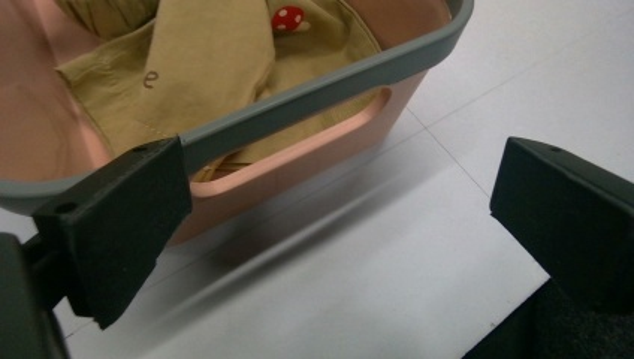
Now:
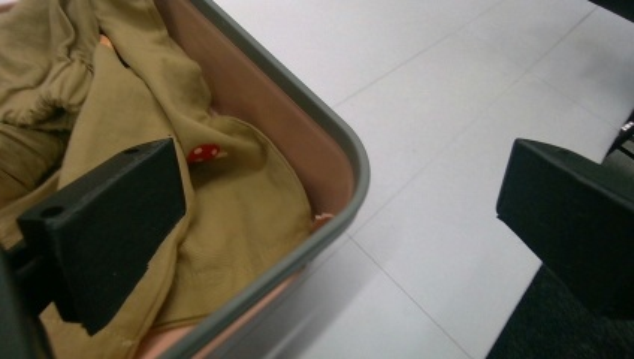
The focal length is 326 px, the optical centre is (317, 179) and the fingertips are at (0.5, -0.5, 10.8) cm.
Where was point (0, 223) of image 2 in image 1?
[107, 55]
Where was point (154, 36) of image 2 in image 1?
out of view
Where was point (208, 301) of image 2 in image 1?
[277, 148]
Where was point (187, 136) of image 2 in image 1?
out of view
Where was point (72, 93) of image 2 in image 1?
out of view
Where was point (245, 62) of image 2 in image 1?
out of view
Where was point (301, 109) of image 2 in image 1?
out of view
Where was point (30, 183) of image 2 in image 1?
[132, 24]
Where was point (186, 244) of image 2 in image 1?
[263, 95]
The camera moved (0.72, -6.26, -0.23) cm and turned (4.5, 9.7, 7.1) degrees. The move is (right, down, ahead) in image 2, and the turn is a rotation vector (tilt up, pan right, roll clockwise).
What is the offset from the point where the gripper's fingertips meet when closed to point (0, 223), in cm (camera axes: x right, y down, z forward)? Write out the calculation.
Same point in image 1: (107, 55)
Lens distortion: small
With the camera's turn undone = (107, 55) rotated by (-4.5, -9.7, -7.1) degrees = (11, 102)
Parallax in y = 102 - 223 = -121 px
Pixels from centre = 102 - 179 = -77 px
Depth = (focal length * move down - pixels from centre * move ahead) / parallax = (326 * (-6.26) - (-77) * (-0.23)) / (-121) = (-2040.76 - 17.71) / (-121) = -2058.47 / (-121) = 17.0 cm
Right of the camera ~ -16.7 cm
Down from the camera ~ 2.3 cm
Offset = (right, down, depth) - fingertips = (-16.7, 2.3, 17.0) - (0.5, -0.5, 10.8) = (-17.2, 2.8, 6.2) cm
Between the fingers? no
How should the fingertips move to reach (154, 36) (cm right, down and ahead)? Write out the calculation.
Same point in image 1: out of view, so can't triangulate
Depth by eye ~ 22.2 cm
Right of the camera ~ -11.2 cm
Down from the camera ~ -9.9 cm
Offset = (right, down, depth) - fingertips = (-11.2, -9.9, 22.2) - (0.5, -0.5, 10.8) = (-11.7, -9.4, 11.4) cm
Between the fingers? no
